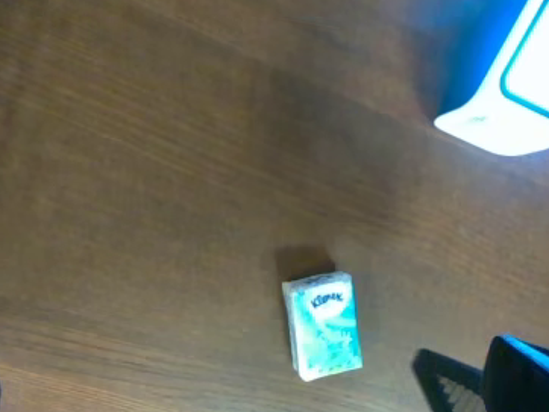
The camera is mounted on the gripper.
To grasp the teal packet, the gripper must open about five centimetres.
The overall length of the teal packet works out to eight centimetres.
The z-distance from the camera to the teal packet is thirty-eight centimetres.
